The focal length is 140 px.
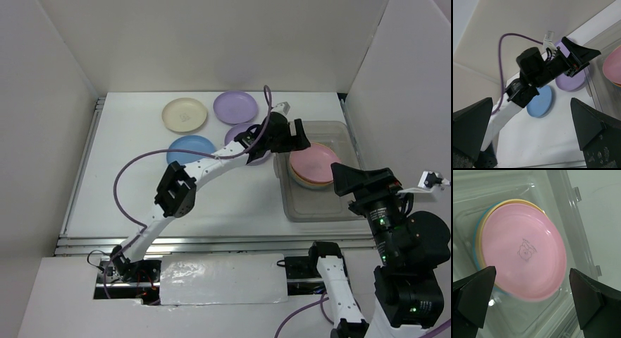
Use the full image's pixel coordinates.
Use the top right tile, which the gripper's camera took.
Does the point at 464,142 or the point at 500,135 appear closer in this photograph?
the point at 464,142

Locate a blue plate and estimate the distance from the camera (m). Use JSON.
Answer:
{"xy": [540, 101], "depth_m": 0.795}

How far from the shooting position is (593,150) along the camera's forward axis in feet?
0.297

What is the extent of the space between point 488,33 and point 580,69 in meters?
0.676

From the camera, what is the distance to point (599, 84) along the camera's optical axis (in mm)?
544

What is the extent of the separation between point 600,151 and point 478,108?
0.310 feet

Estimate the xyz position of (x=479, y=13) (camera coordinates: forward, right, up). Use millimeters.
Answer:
(757, -320, 397)

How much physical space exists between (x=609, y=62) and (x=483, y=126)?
0.543 m

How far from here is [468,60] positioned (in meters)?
1.054

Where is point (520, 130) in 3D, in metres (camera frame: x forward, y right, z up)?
(0.822, -0.100, -0.277)

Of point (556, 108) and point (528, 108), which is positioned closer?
point (556, 108)

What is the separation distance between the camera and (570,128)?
0.590 metres

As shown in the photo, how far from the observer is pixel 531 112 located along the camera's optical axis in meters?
0.805

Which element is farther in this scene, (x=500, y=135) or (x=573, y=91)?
(x=500, y=135)

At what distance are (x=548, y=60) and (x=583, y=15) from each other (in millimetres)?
536

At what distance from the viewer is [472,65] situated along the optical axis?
110.1 centimetres

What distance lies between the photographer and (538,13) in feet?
2.516

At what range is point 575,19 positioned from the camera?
31.62 inches
